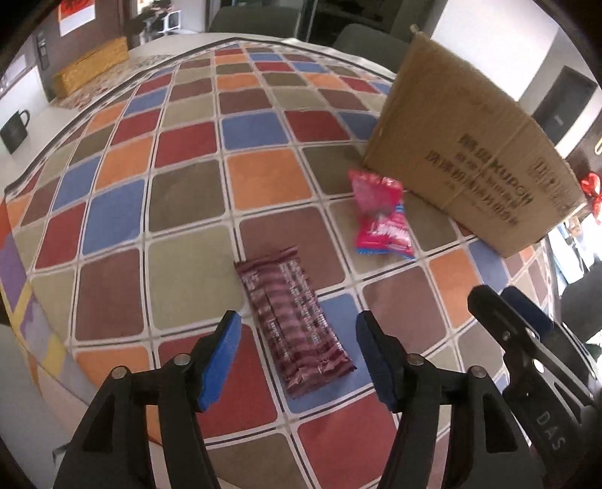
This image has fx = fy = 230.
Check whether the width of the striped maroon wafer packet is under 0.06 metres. yes
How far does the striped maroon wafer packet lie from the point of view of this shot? 0.133 metres
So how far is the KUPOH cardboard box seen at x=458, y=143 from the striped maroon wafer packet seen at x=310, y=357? 0.203 metres
